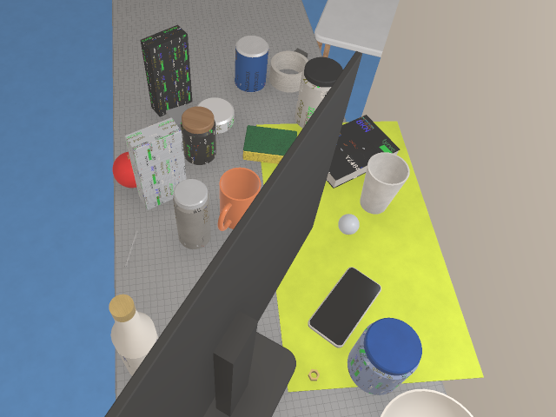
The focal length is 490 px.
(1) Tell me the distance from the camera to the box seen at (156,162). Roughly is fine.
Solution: approx. 851mm
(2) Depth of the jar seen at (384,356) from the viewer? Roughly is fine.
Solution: approx. 704mm
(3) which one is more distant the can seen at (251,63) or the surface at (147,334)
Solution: the can seen at (251,63)
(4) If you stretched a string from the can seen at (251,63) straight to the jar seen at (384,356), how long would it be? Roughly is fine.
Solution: approx. 682mm
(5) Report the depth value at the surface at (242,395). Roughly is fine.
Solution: approx. 757mm
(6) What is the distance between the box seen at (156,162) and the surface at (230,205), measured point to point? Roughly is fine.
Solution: approx. 151mm
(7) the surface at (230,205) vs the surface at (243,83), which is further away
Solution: the surface at (243,83)
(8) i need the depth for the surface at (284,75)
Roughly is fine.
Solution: approx. 1126mm
